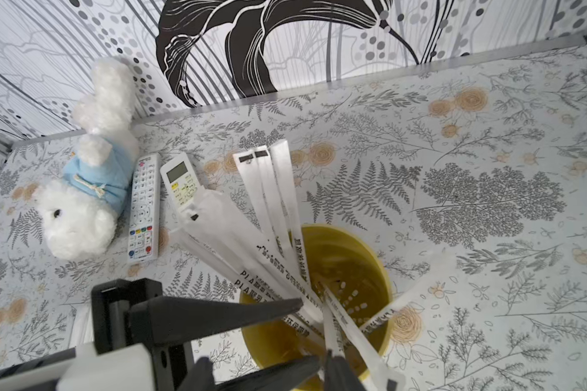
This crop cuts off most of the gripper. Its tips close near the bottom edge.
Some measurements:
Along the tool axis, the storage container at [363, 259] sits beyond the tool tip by 0.136 m.
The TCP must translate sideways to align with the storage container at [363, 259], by 0.075 m to the right.
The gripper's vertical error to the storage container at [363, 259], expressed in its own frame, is 0.059 m down.
